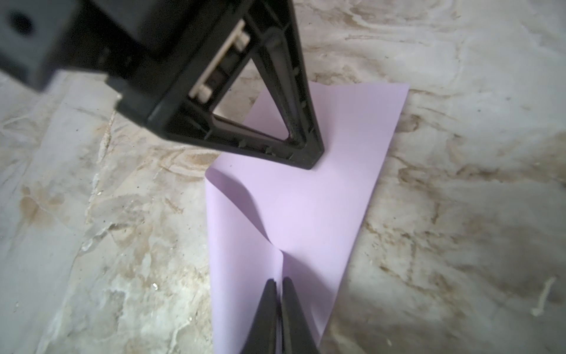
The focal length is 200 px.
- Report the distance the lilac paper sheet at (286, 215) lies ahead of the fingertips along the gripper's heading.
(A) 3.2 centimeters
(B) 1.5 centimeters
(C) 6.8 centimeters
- (A) 3.2 centimeters
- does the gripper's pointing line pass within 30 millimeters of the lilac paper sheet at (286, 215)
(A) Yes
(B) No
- (A) Yes
